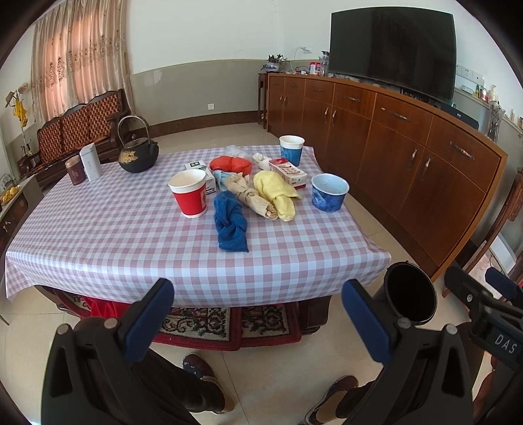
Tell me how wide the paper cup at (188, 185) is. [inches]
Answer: The paper cup at (188, 185): about 2.4 inches.
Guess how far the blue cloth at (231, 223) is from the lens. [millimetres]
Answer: 344 millimetres or so.
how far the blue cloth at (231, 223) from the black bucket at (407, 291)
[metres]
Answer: Approximately 0.717 metres.
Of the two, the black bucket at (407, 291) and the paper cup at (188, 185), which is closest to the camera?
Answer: That would be the paper cup.
